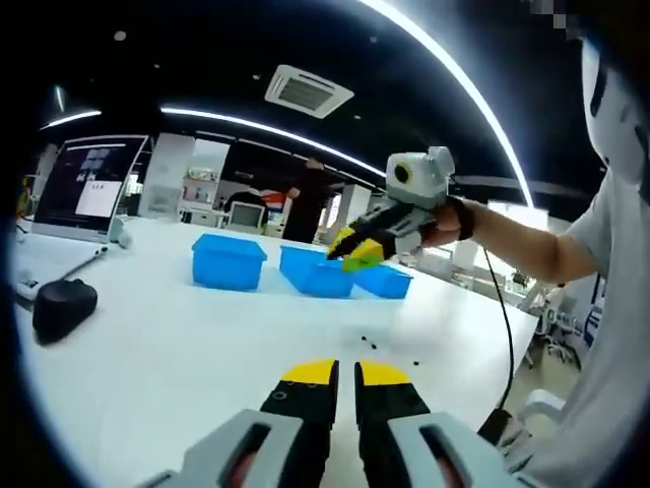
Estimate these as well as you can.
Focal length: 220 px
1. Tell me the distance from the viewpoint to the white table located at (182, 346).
13.3 centimetres
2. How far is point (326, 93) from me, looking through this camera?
192.0 centimetres
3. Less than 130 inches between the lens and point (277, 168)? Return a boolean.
false
